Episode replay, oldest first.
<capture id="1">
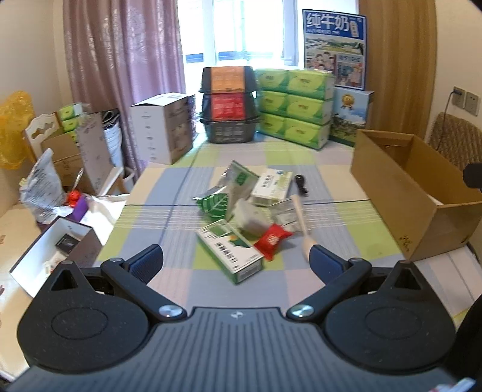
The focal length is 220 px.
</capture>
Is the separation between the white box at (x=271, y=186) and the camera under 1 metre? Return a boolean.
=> True
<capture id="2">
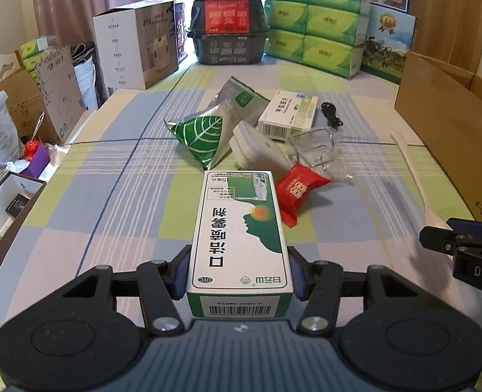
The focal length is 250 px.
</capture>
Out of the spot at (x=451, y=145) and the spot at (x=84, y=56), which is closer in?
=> The spot at (x=451, y=145)
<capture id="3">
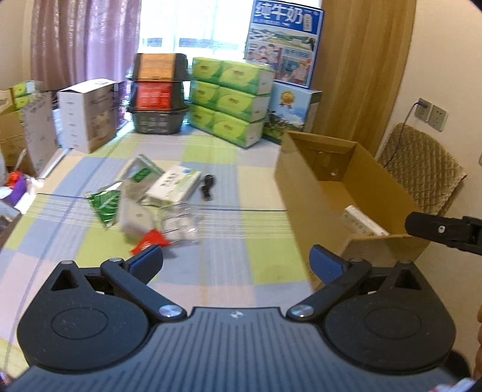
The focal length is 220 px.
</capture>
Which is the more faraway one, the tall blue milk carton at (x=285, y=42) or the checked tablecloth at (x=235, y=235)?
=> The tall blue milk carton
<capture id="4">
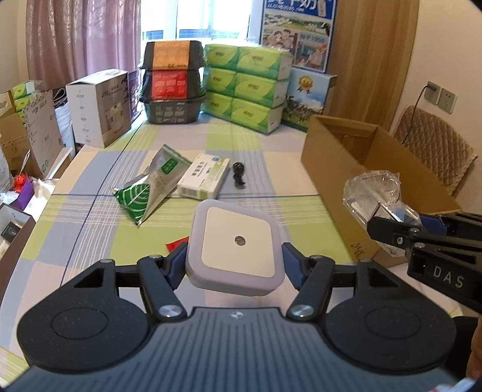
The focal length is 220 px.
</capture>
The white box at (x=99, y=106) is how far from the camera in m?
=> 0.456 metres
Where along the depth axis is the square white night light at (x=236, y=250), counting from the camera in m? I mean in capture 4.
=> 0.136 metres
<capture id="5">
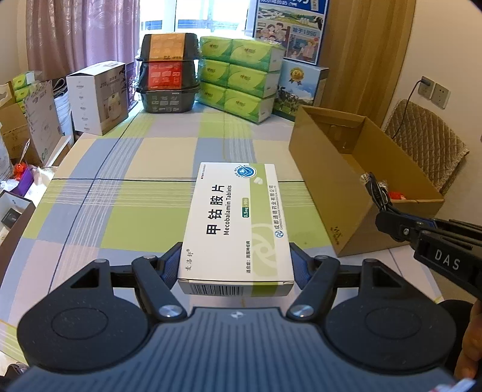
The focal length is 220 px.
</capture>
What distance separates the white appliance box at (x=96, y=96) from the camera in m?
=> 0.464 metres
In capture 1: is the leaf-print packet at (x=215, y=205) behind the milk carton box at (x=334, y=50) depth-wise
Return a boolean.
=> False
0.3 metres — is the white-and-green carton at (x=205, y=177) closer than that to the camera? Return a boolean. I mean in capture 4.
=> False
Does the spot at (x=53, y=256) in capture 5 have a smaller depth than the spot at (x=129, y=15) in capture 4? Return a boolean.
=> True
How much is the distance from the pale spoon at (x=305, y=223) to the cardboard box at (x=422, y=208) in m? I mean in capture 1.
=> 0.223 metres
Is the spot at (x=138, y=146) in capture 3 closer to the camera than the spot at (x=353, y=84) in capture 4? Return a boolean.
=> True
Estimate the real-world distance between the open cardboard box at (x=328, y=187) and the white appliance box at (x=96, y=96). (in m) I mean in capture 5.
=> 0.587 metres
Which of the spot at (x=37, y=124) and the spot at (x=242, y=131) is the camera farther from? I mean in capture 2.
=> The spot at (x=37, y=124)
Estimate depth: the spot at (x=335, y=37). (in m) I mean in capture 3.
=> 0.636 metres
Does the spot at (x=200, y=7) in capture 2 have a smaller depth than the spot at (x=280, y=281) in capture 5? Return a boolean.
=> False
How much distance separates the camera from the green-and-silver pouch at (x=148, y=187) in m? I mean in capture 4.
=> 0.376 metres
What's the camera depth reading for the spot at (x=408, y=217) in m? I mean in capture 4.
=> 0.144 metres
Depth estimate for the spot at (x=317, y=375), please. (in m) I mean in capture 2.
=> 0.043 metres
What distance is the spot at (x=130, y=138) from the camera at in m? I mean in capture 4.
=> 0.580 metres
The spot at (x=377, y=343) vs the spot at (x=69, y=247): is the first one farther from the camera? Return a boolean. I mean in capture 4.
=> False
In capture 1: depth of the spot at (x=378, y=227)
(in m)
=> 0.406 metres
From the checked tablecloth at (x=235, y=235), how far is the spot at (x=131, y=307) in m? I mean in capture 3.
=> 0.352 metres
